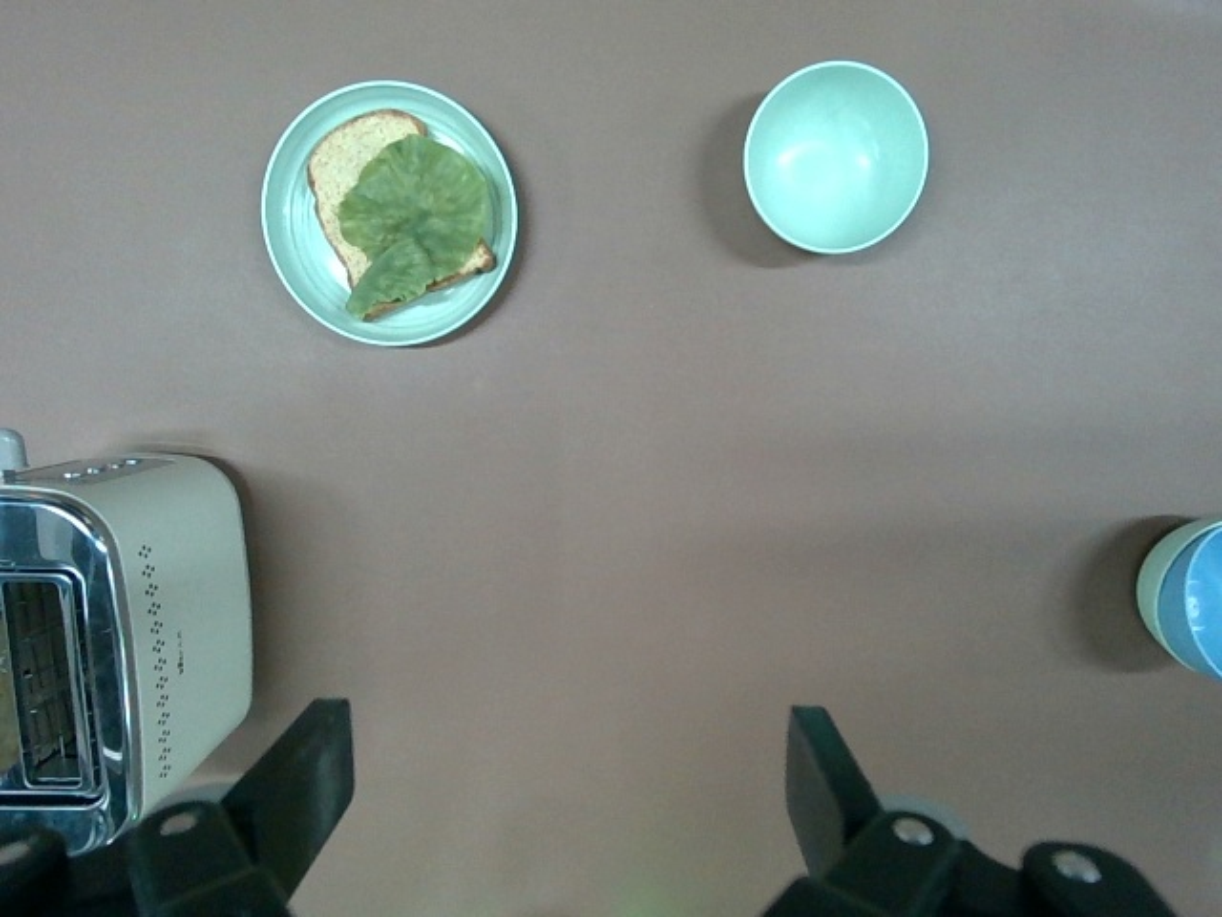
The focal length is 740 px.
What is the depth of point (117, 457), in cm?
60.0
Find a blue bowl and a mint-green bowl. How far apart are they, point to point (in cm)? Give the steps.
Blue bowl: at (1190, 597), depth: about 55.6 cm
Mint-green bowl: at (837, 142), depth: about 57.6 cm
Difference in the image plane: about 44.0 cm
Depth difference = 57.6 - 55.6 = 2.0 cm
Total distance = sqrt(difference in the image plane^2 + depth difference^2) = sqrt(44.0^2 + 2.0^2) = 44.0 cm
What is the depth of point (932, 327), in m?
0.608
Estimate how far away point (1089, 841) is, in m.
0.675
